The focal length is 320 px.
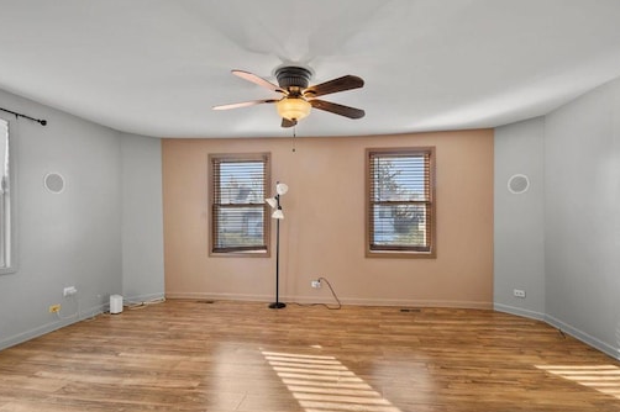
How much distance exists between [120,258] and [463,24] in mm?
5214

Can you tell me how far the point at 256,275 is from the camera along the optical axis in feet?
16.6

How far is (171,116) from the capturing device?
404 centimetres

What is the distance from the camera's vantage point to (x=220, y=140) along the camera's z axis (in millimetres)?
5181

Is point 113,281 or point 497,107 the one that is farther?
point 113,281

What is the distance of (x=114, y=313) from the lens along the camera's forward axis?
14.7ft

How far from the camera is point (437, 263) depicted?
4651 mm

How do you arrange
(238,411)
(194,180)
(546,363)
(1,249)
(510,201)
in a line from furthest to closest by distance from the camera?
(194,180), (510,201), (1,249), (546,363), (238,411)

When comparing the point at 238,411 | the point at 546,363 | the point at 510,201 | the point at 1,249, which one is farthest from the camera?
the point at 510,201

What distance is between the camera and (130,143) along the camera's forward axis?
5.12m

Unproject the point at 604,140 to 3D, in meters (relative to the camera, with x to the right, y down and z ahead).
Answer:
(2.83, -0.63, 3.07)

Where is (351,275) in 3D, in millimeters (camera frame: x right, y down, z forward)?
(633, 1068, 4860)

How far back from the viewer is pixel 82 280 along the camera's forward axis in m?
4.28

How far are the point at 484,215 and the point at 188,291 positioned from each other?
4.62 metres

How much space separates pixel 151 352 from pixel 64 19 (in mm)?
2819

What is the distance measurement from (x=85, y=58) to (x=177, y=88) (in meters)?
0.73

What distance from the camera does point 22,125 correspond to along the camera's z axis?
3617mm

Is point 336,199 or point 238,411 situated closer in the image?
point 238,411

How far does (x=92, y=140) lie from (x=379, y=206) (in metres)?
4.12

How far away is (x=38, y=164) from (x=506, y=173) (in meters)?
5.78

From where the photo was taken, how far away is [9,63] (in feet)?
9.01

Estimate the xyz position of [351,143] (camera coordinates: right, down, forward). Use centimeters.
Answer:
(63, -93, 494)
